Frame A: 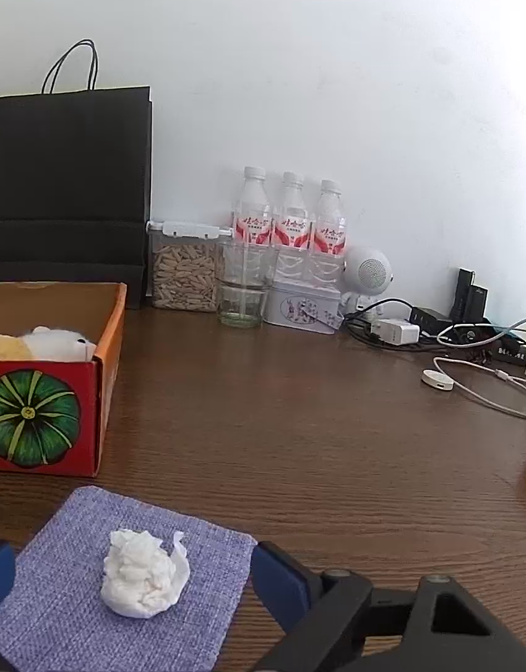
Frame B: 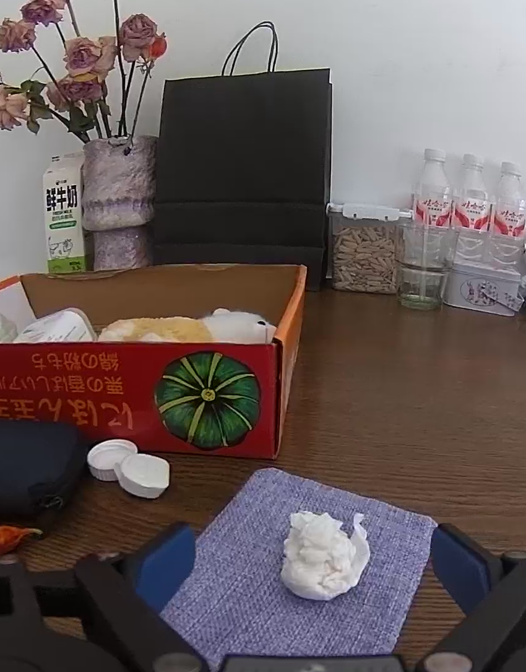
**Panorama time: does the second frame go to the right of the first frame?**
No.

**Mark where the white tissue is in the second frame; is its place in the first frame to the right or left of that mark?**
Left.

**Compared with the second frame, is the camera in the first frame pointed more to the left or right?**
Right.

